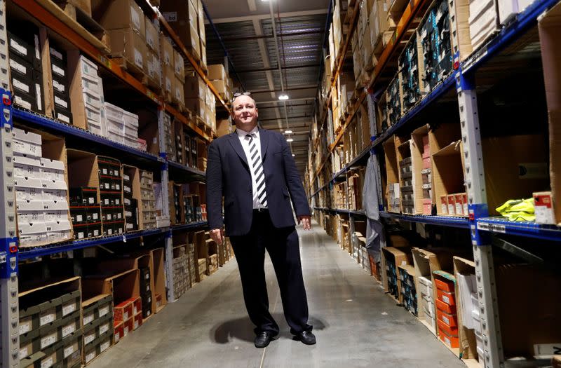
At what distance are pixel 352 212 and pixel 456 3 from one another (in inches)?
172

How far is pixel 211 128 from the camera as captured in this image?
22.5ft

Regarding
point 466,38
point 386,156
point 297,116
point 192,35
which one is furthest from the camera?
point 297,116

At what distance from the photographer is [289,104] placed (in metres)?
15.1

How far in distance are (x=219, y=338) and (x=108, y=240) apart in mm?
1228

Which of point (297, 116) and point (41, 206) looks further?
point (297, 116)

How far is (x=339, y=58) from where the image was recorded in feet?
20.2

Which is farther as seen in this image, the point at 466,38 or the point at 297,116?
the point at 297,116

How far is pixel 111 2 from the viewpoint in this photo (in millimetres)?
3717

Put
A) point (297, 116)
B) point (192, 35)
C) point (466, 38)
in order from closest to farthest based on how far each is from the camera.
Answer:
point (466, 38) < point (192, 35) < point (297, 116)

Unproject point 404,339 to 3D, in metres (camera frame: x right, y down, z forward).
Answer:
(0.94, 1.18, 2.81)

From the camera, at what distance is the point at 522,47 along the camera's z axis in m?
1.87

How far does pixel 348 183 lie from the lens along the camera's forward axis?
22.5 ft

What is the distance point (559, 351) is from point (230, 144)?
2.45 metres

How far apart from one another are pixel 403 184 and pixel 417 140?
525 millimetres

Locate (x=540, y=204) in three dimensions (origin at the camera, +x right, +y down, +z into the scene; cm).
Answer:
(102, 8, 146)

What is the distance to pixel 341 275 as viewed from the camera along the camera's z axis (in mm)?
5469

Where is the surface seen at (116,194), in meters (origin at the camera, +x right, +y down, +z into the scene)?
(-1.50, 0.10, 3.39)

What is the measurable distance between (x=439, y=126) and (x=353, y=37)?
2.91m

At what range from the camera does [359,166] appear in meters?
6.31

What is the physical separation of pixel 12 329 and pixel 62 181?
971 mm

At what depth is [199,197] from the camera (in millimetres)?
6496

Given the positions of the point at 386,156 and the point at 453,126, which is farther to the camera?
the point at 386,156
